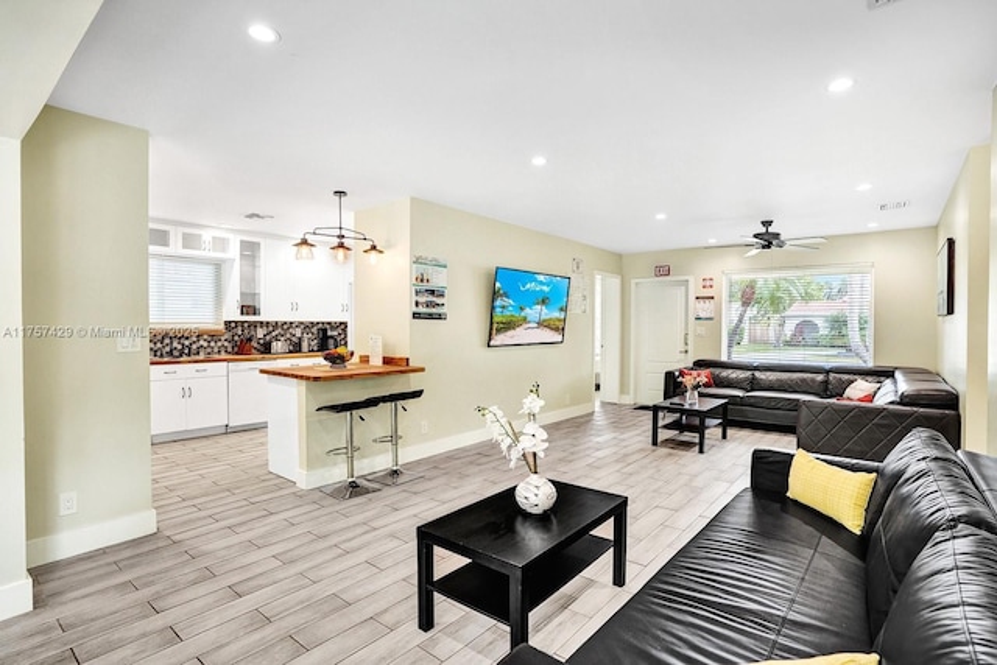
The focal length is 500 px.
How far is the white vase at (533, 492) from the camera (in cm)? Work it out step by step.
Opposite edges: (514, 494), (557, 494)
Real size ~ 19.8 cm
Size in pixels = 557 - 514 = 43 px
Distance from the camera = focal length * real size / size in pixels = 500 * 19.8 / 43 = 230.2 cm
